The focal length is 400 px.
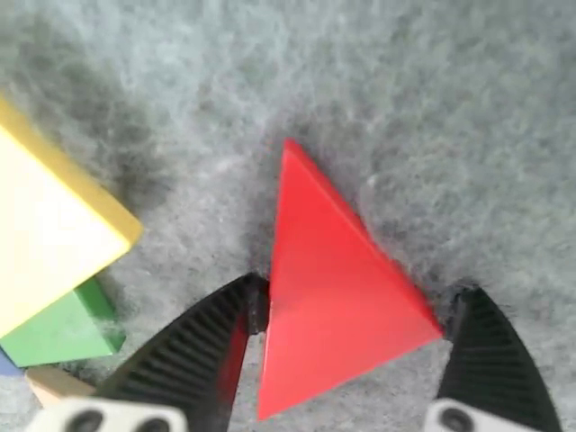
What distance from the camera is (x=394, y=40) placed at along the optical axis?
8.4cm

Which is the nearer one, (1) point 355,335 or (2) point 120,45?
(2) point 120,45

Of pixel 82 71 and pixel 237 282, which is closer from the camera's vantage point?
pixel 82 71

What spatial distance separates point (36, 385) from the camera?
0.131 metres

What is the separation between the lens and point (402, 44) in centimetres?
8.4

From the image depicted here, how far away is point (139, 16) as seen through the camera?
0.274 feet

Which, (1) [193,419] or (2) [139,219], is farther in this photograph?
(2) [139,219]

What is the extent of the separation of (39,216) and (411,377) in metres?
0.117

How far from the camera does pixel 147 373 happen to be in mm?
83

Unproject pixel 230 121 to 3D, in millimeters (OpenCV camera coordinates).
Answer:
(-15, -22, 94)

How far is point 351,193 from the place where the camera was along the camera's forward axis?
101 mm

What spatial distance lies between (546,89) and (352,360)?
85 millimetres

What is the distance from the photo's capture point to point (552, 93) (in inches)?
3.45

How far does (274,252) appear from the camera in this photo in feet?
0.339

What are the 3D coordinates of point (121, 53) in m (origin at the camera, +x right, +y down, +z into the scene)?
(-0.038, -0.035, 0.087)

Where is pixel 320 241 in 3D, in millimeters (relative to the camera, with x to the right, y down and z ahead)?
(6, 6, 99)

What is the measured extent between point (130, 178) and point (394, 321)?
0.258 feet

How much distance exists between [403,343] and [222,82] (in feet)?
0.275

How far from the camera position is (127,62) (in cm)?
8.8

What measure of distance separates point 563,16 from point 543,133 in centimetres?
2.4
